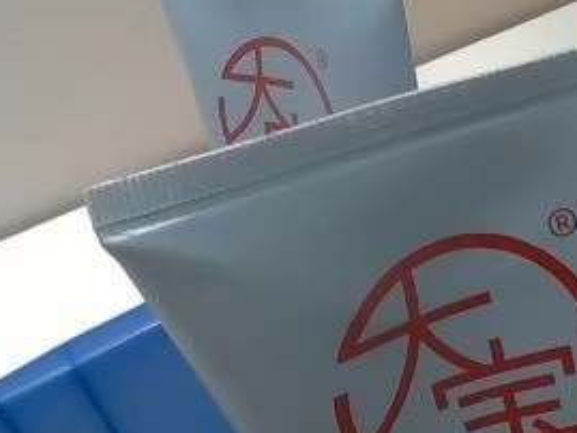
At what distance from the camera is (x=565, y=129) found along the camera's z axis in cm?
8.8

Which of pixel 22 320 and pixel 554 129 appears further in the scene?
pixel 22 320

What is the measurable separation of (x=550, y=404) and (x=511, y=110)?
4.0 cm

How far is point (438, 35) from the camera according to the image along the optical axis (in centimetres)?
54.5

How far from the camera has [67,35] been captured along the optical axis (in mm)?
442

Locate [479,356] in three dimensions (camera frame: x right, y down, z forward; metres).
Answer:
(0.023, 0.017, 0.101)

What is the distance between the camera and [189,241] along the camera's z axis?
0.094m

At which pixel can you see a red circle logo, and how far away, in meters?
(436, 333), 0.099 meters

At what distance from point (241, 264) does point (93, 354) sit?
179mm

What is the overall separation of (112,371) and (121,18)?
23.8 cm

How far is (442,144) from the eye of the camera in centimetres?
8.9

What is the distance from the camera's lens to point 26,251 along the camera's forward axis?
1.438ft

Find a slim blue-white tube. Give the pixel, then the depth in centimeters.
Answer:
(273,33), 18.1 centimeters

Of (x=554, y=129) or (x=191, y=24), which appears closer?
(x=554, y=129)

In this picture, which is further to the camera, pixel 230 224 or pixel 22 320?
pixel 22 320

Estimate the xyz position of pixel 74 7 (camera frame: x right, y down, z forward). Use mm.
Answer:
(-102, -101, 439)

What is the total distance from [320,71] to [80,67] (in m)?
0.299

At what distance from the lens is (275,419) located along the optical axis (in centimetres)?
10.5

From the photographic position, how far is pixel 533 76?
0.087 meters
